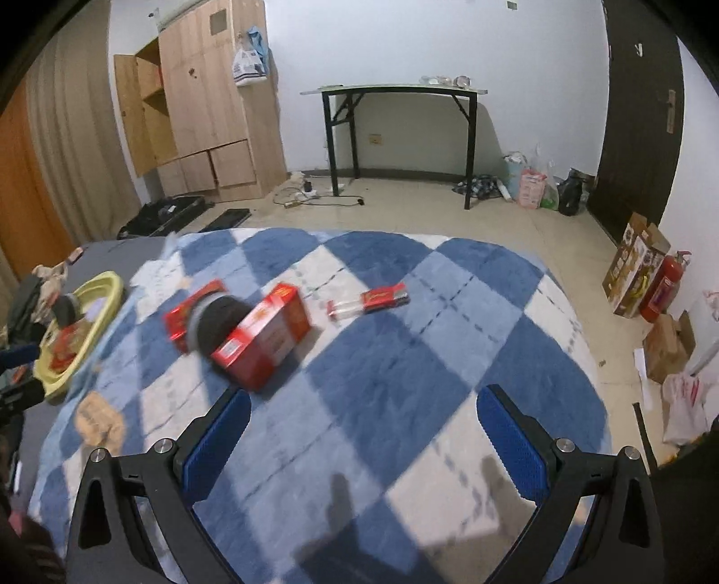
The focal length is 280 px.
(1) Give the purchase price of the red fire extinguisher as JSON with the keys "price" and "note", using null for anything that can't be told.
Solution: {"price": null, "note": "The price can't be told from the photo."}
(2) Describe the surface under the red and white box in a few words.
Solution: A blue and white diamond-patterned cloth
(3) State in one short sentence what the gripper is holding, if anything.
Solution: The gripper is open and isn't holding anything.
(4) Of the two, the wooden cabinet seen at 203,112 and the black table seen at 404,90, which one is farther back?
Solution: the wooden cabinet
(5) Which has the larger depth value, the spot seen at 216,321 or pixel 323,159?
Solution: pixel 323,159
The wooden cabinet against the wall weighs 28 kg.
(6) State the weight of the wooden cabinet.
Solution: 28 kg
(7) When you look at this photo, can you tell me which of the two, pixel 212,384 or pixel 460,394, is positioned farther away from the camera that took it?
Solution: pixel 212,384
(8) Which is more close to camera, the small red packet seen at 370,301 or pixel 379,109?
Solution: the small red packet seen at 370,301
